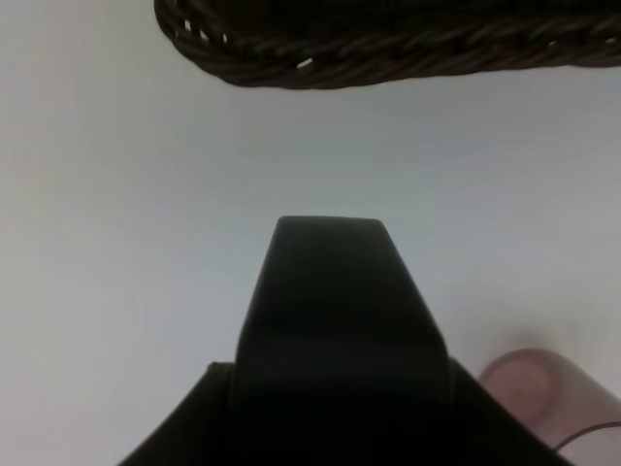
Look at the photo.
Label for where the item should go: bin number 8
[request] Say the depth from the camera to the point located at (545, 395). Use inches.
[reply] 10.7 in
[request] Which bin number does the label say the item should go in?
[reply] 8
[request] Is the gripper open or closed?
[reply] can't tell, it's too dark
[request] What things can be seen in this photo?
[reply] dark woven basket edge, pinkish cup-like object, black gripper, pale surface
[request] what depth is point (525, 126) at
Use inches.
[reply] 10.9 in
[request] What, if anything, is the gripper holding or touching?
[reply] nothing that can be clearly seen
